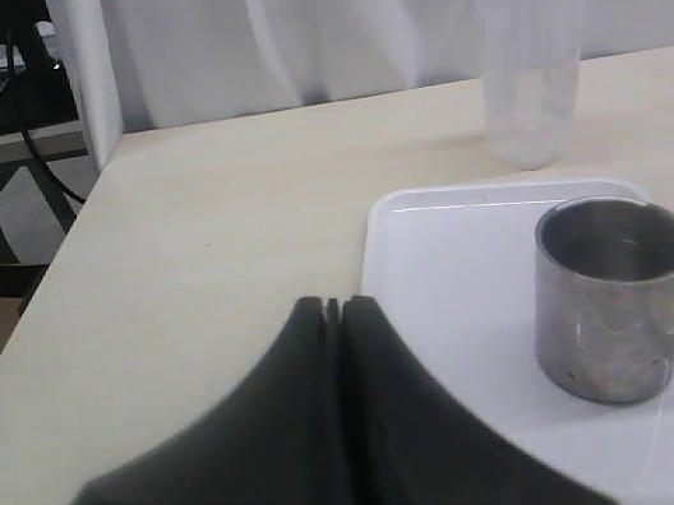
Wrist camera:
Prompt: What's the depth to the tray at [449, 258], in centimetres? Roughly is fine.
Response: 43 cm

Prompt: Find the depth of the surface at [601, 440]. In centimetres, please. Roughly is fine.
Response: 30 cm

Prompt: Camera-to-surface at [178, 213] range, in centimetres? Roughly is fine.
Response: 53 cm

